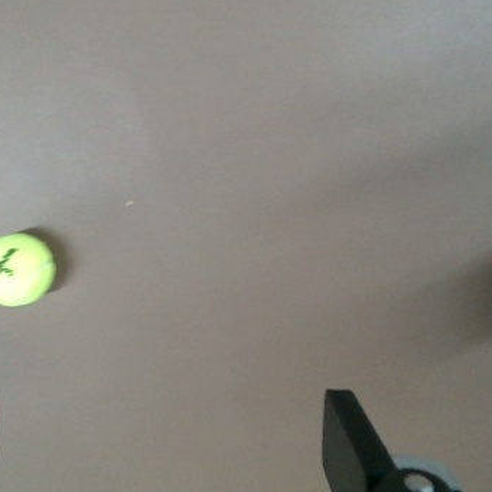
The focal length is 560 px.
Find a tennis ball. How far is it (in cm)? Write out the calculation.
Pixel: (15, 269)
Edge pixels: (6, 235), (23, 304)
Size in the image = √((23 − 6)² + (304 − 235)²) = 71 px
Real size ≈ 6.5 cm
Distance = focal length × real size / size in the image = 560 × 6.5 / 71 = 51.3 cm
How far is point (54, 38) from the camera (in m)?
0.534
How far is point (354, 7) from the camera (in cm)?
52.2
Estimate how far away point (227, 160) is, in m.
0.545
